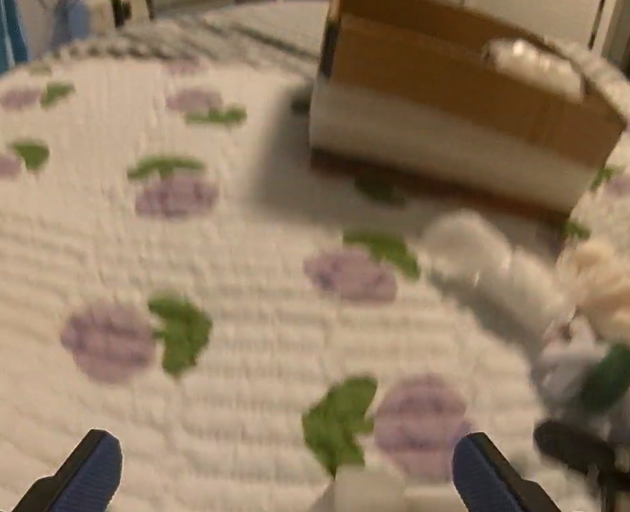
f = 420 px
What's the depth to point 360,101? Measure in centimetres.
Maybe 24.0 cm.
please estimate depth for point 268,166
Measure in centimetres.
Roughly 27.4 cm.
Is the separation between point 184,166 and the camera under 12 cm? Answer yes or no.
no
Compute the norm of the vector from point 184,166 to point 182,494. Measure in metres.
I get 0.201 m.
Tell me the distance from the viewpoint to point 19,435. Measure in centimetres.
Roughly 11.1 cm from the viewpoint.
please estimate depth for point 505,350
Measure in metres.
I'd say 0.188 m.
